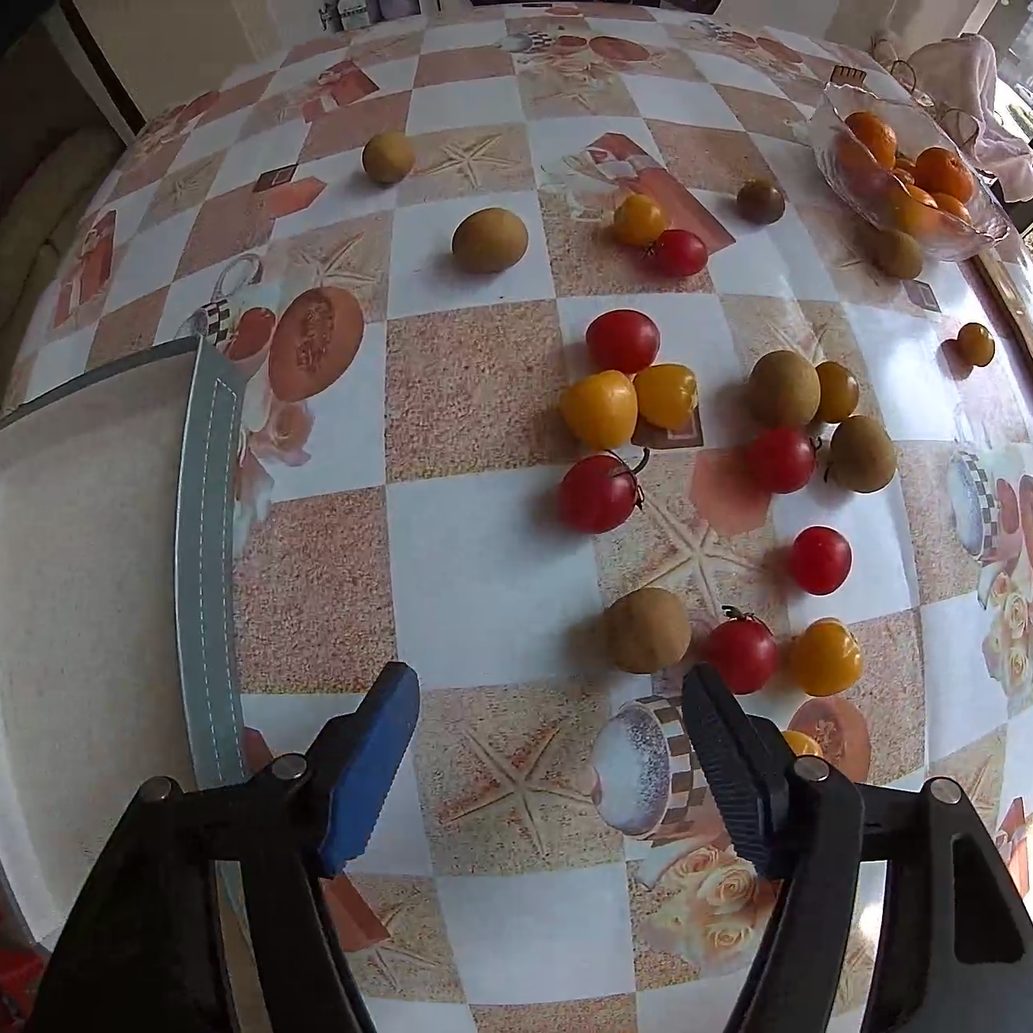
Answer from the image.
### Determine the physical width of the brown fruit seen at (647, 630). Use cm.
2.4

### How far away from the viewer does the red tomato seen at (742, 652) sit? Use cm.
12.9

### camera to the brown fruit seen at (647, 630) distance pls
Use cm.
12.9

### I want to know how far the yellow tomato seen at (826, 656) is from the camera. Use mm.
128

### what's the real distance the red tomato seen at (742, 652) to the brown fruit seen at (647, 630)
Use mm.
30

